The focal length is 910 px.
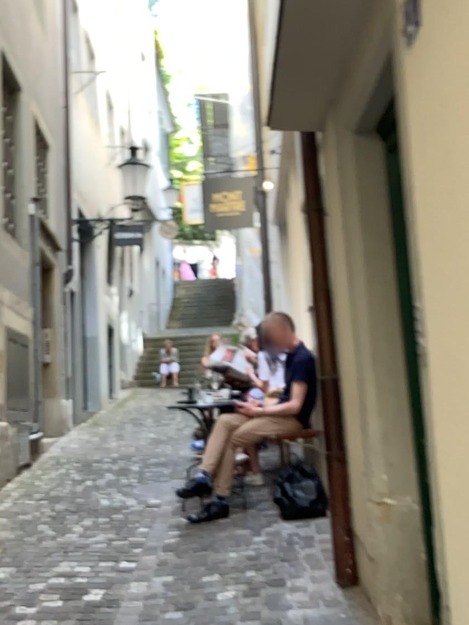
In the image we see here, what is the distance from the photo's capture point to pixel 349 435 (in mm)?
3946

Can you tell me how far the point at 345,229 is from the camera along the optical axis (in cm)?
398

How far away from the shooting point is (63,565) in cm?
494

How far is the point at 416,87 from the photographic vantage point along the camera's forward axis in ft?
8.14

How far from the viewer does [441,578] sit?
101 inches

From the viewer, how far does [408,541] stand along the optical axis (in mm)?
3462

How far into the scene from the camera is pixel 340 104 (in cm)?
410

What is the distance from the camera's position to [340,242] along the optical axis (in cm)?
402

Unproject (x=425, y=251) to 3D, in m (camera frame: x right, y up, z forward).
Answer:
(0.52, 0.17, 2.47)

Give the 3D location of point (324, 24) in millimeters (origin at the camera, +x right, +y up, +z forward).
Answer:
(330, 1061, 3319)

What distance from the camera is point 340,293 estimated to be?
13.2ft

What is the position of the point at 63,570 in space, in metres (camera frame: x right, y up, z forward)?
(-0.91, -1.38, 4.85)
